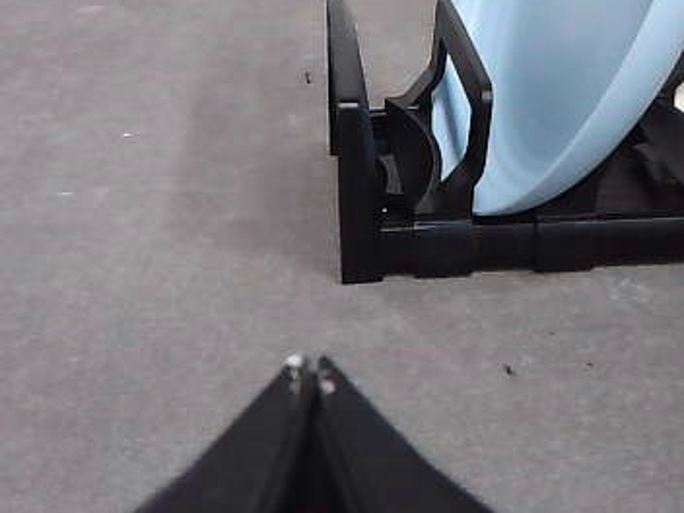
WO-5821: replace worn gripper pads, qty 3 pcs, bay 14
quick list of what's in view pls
Light blue plate, black rack, grey surface, dark gripper tips
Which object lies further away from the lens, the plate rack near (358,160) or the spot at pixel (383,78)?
spot at pixel (383,78)
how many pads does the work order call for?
The work order calls for 3 pcs.
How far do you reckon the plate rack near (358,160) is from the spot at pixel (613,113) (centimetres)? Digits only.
9.3
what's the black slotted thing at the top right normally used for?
It's normally used to hold dishes upright, for drying or storage.
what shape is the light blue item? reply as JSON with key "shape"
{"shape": "round"}
